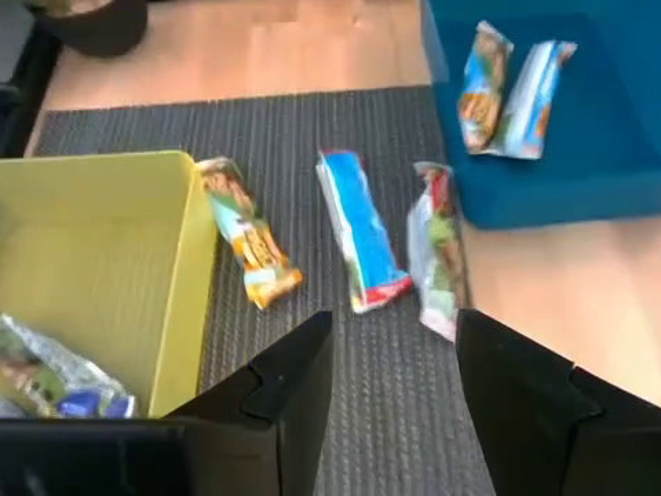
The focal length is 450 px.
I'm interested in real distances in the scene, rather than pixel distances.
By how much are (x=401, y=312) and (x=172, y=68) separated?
0.332 meters

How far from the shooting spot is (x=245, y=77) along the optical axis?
0.430 metres

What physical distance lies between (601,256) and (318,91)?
27.4 centimetres

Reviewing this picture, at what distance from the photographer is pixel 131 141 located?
1.327 feet

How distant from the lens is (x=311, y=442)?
61 millimetres

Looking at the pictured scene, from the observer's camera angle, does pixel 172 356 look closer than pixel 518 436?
No

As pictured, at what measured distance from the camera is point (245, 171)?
14.75 inches

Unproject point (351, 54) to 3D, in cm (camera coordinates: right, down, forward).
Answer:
(2.1, -18.7, 43.1)

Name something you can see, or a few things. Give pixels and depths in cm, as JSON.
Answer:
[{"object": "pale bar", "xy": [437, 248], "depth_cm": 29.7}, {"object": "blue bar", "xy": [361, 248], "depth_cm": 30.5}, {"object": "tan bar", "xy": [251, 248], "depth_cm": 30.8}]

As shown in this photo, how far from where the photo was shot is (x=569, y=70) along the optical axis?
0.393m

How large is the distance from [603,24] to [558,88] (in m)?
0.089

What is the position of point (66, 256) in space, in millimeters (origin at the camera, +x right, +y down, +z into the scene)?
(-199, 7, 348)

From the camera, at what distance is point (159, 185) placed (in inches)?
12.93

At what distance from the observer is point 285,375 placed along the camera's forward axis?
70 mm

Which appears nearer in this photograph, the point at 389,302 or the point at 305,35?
the point at 389,302

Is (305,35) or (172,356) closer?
(172,356)

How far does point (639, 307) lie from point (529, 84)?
19.6 cm

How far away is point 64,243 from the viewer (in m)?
0.354
